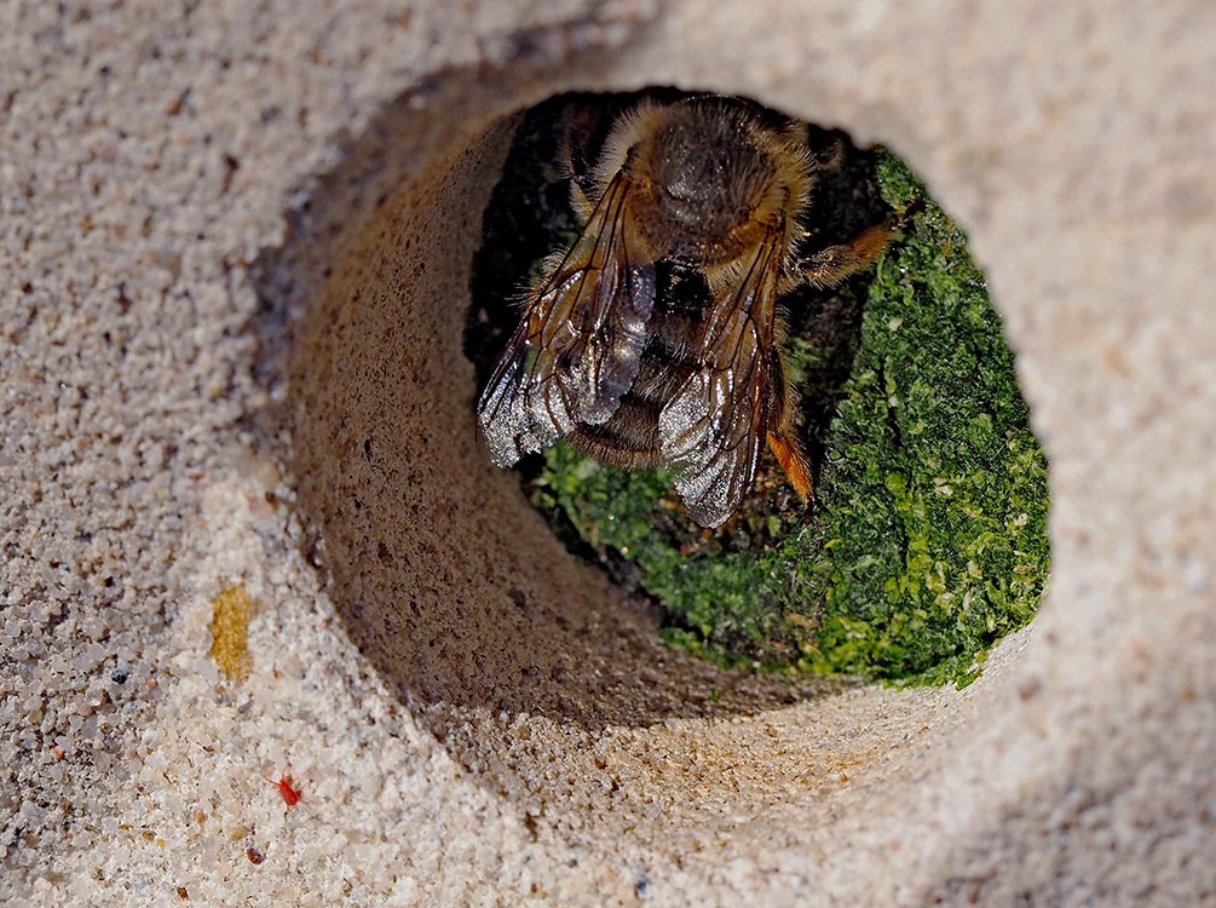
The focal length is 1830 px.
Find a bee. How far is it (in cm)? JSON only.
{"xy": [674, 304], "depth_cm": 6.1}
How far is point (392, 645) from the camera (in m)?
0.050
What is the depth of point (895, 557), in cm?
6.0
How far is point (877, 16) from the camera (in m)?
0.042
